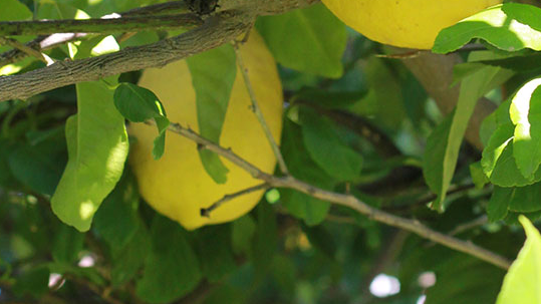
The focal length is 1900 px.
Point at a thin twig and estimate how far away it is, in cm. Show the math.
Pixel: (331, 202)
Endpoints: (169, 128), (509, 263)
Size in the image = √((509 - 169)² + (263 - 128)²) = 366 px
Real size ≈ 14.7 cm
Distance from the camera = focal length · real size / size in the image = 1900 · 14.7 / 366 = 76.3 cm
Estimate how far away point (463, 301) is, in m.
0.858
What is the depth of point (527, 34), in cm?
59.9
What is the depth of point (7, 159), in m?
0.839
